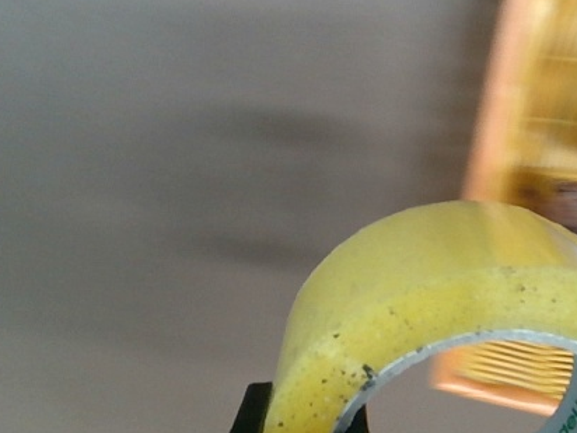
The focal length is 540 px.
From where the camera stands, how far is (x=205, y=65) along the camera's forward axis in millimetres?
373

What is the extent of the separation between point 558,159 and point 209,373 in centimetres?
32.7

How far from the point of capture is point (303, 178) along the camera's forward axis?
38.7 cm

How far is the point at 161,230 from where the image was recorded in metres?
0.430

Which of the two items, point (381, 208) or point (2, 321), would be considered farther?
point (2, 321)

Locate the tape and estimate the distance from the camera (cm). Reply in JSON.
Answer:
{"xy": [493, 310], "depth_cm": 10.7}

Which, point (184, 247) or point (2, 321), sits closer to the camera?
point (184, 247)

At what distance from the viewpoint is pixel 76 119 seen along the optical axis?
41.1cm

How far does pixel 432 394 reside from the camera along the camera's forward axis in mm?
432

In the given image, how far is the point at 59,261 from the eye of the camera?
1.521 feet

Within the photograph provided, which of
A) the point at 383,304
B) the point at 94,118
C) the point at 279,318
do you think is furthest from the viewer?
the point at 279,318

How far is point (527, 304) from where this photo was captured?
10.5cm

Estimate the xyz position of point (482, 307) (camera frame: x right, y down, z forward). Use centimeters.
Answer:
(3.9, 1.9, 10.7)

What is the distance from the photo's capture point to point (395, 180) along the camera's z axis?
371 mm

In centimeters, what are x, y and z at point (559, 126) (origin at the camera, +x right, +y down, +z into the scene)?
(17.0, -5.6, 32.4)

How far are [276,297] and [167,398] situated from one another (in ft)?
0.505

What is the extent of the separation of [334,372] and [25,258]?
1.378 feet

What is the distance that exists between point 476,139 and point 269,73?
14.4 centimetres
